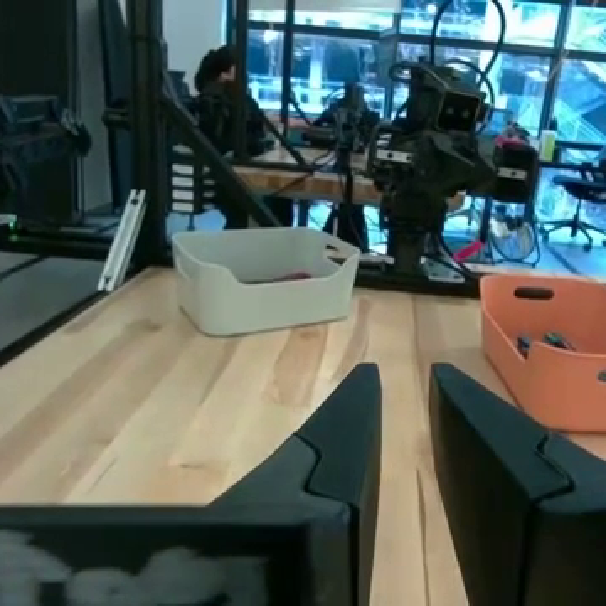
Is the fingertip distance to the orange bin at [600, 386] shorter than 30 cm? Nope.
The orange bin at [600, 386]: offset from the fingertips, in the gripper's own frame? Right by 17.4 cm, down by 16.0 cm, forward by 28.3 cm.
